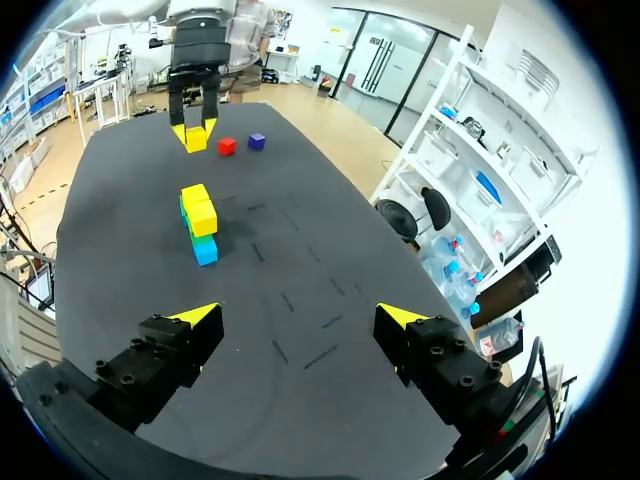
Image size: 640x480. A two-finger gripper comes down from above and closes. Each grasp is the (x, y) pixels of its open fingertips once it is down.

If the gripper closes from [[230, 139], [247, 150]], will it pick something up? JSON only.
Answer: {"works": false, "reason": "misses"}

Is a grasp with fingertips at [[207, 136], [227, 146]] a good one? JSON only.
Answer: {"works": false, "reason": "finger_hits_object"}

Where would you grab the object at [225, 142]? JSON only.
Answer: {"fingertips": [[215, 144], [238, 154]]}

